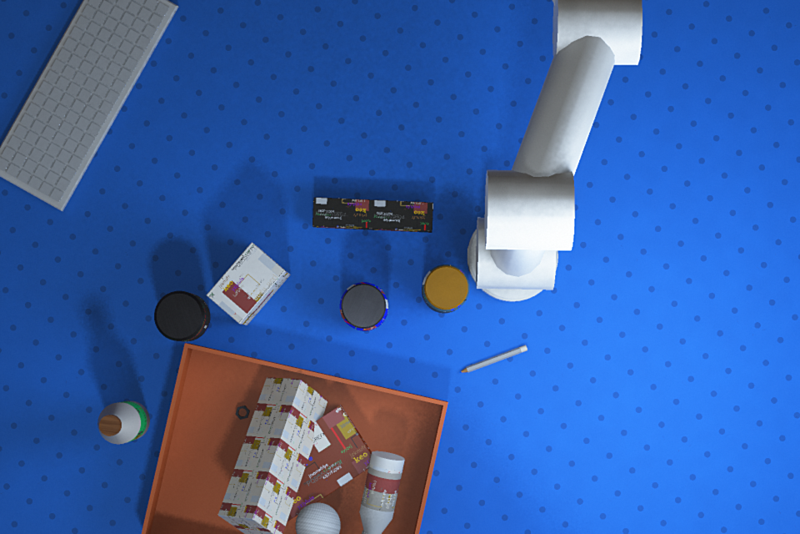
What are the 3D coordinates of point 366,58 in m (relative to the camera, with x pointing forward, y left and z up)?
(3.301, 0.051, 0.317)

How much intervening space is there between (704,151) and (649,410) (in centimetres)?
40.2

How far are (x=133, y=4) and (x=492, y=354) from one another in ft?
2.492

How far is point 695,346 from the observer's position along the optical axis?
328.3 cm

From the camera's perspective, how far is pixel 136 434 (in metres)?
3.147

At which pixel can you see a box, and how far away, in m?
[248,284], 3.128 m

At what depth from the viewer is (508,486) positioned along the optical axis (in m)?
3.275

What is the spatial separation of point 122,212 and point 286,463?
18.45 inches

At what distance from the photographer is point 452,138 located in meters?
3.296

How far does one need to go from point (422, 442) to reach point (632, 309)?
37.7 centimetres

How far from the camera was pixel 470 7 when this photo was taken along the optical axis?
3.304 metres

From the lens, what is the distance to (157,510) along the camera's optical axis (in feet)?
10.730

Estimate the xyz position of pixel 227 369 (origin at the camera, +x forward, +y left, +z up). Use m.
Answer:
(3.279, 0.262, -0.155)

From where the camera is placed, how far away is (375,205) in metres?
3.250

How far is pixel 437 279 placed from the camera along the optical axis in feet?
10.289
